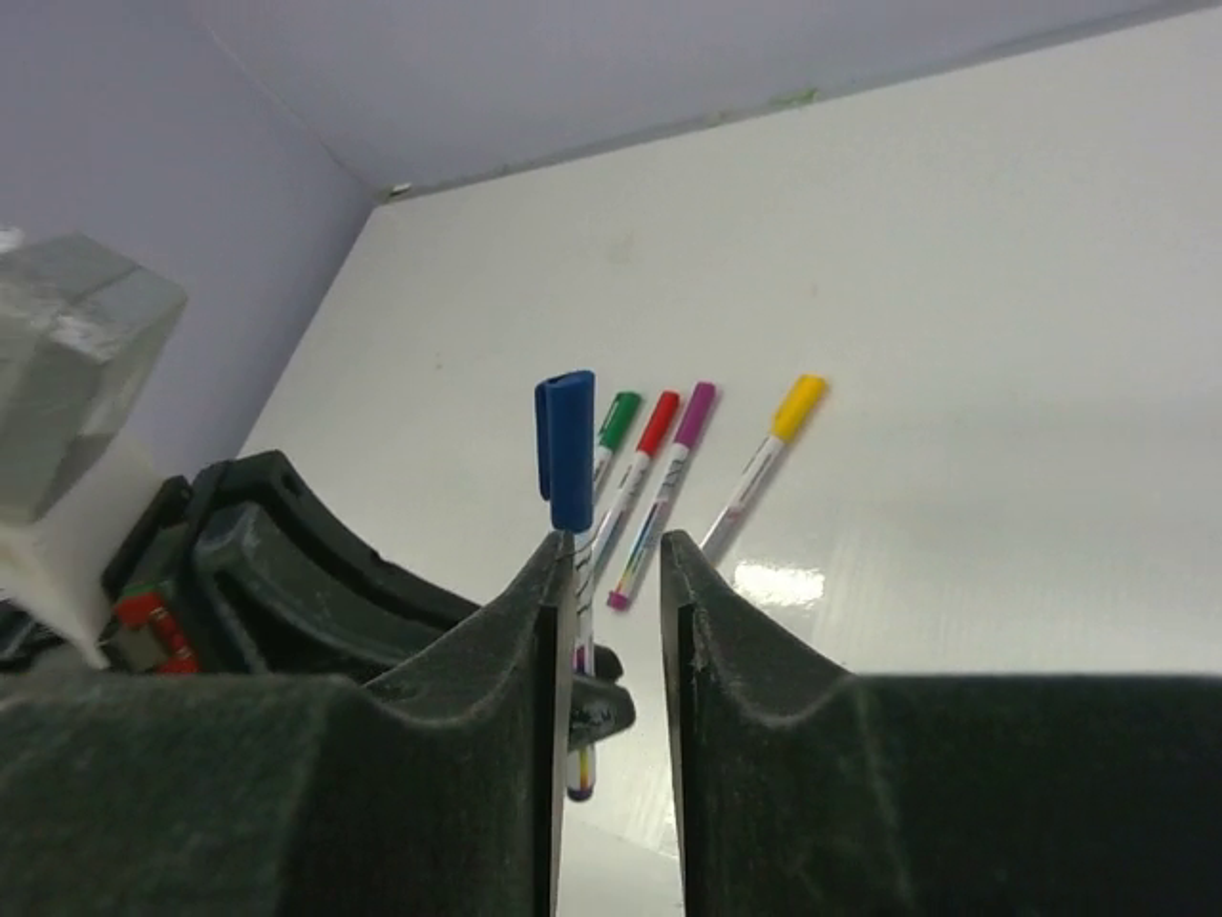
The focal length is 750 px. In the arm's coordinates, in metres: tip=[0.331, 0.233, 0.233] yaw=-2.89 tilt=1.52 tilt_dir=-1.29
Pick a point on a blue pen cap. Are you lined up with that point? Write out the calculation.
Blue pen cap: pixel (566, 396)
Where the gripper would land if lowered straight down: (893, 776)
Offset right in the picture ~ -0.013 m
Offset up in the picture ~ 0.043 m
Picture right, in the arm's axes = (cos(yaw), sin(yaw)) = (cos(-2.89), sin(-2.89)) = (-0.969, -0.249)
Picture up, in the arm's axes = (-sin(yaw), cos(yaw)) = (0.249, -0.969)
Move = offset right * picture right + offset up * picture up = -0.013 * (-0.969, -0.249) + 0.043 * (0.249, -0.969) = (0.023, -0.038) m
Goal = tip + move = (0.331, 0.233) + (0.023, -0.038) = (0.354, 0.195) m
Distance to move = sqrt(0.023**2 + (-0.038)**2) = 0.044 m
Lined up (within 0.02 m)? 0.044 >= 0.02, so no
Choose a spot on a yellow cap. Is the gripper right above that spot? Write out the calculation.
Yellow cap: pixel (808, 390)
Where the gripper would land if lowered straight down: (893, 776)
Offset right in the picture ~ -0.002 m
Offset up in the picture ~ 0.195 m
Picture right, in the arm's axes = (cos(yaw), sin(yaw)) = (cos(-2.89), sin(-2.89)) = (-0.969, -0.249)
Picture up, in the arm's axes = (-sin(yaw), cos(yaw)) = (0.249, -0.969)
Move = offset right * picture right + offset up * picture up = -0.002 * (-0.969, -0.249) + 0.195 * (0.249, -0.969) = (0.050, -0.188) m
Goal = tip + move = (0.331, 0.233) + (0.050, -0.188) = (0.381, 0.045) m
Distance to move = sqrt(0.050**2 + (-0.188)**2) = 0.195 m
Lined up (within 0.02 m)? 0.195 >= 0.02, so no
